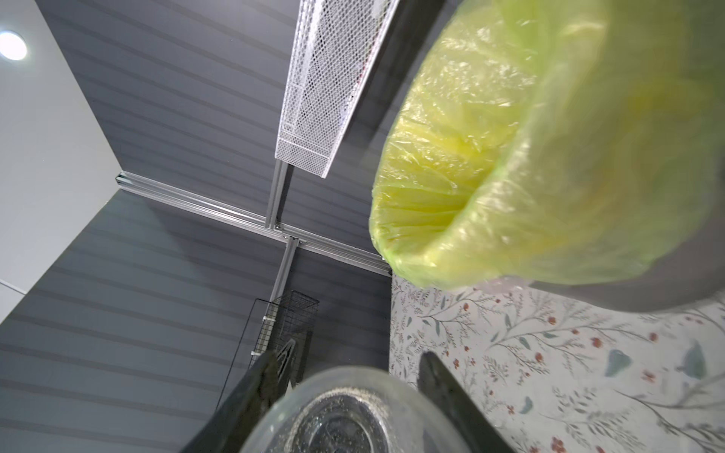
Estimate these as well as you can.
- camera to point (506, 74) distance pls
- That's 26.8cm.
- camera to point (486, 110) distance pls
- That's 28.5cm.
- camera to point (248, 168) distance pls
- That's 70.7cm.
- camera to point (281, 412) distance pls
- That's 8.1cm.
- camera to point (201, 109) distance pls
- That's 58.7cm.
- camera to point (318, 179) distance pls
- That's 69.7cm.
